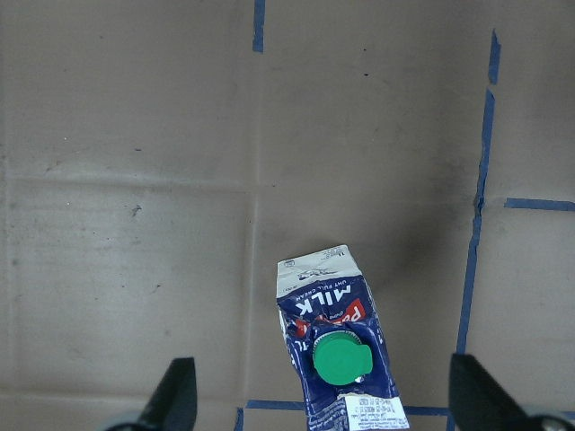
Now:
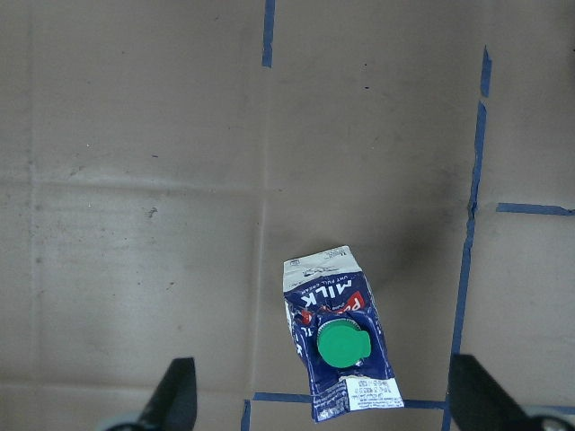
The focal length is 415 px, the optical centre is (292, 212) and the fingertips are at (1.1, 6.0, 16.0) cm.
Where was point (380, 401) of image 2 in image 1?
[383, 422]
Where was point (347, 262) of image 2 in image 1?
[345, 264]
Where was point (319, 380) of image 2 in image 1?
[315, 399]
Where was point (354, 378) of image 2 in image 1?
[354, 396]
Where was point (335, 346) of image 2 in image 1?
[333, 361]
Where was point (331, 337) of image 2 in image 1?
[328, 352]
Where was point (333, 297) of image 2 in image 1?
[331, 305]
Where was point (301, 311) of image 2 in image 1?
[295, 320]
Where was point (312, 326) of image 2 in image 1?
[307, 339]
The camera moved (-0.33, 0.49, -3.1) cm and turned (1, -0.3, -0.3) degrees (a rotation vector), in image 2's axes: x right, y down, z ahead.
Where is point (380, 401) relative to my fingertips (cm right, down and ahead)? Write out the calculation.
In image 1: (383, 422)
Lens distortion: small
Corrected for the turn = (383, 422) rotated by (-1, 0.3, 0.3) degrees = (385, 432)
Parallax in y = 432 - 401 = 31 px
Pixels from centre = 432 - 212 = 220 px
Depth = (focal length * move down - pixels from centre * move ahead) / parallax = (415 * 0.49 - 220 * (-3.1)) / 31 = (203.35 - (-682)) / 31 = 885.35 / 31 = 28.6 cm
Right of the camera = (x - centre x) * depth / focal length = (380 - 292) * 28.6 / 415 = 6.1 cm
Down from the camera = (y - centre y) * depth / focal length = (401 - 212) * 28.6 / 415 = 13.0 cm
From the fingertips = (right, down, depth) - fingertips = (6.1, 13.0, 28.6) - (1.1, 6.0, 16.0) = (5.0, 7.0, 12.6) cm
Is that point where the fingertips would close? no
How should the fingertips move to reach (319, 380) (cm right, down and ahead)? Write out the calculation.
In image 1: (315, 399)
Lens distortion: small
Corrected for the turn = (315, 399) rotated by (-1, 0.3, 0.3) degrees = (316, 408)
Parallax in y = 408 - 380 = 28 px
Pixels from centre = 408 - 212 = 196 px
Depth = (focal length * move down - pixels from centre * move ahead) / parallax = (415 * 0.49 - 196 * (-3.1)) / 28 = (203.35 - (-607.6)) / 28 = 810.95 / 28 = 29.0 cm
Right of the camera = (x - centre x) * depth / focal length = (319 - 292) * 29.0 / 415 = 1.9 cm
Down from the camera = (y - centre y) * depth / focal length = (380 - 212) * 29.0 / 415 = 11.7 cm
From the fingertips = (right, down, depth) - fingertips = (1.9, 11.7, 29.0) - (1.1, 6.0, 16.0) = (0.8, 5.7, 13.0) cm
Is that point where the fingertips would close? no
